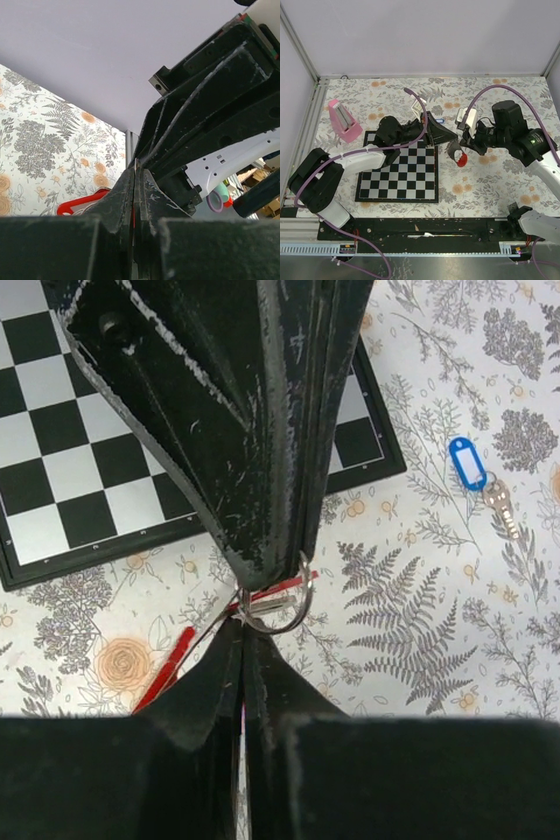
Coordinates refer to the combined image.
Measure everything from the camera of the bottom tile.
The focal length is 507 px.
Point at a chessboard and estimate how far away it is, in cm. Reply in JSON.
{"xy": [74, 455], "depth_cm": 36.7}
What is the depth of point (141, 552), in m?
0.387
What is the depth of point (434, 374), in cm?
43.7
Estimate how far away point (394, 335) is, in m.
0.435
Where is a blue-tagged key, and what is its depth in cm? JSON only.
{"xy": [470, 468], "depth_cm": 43.1}
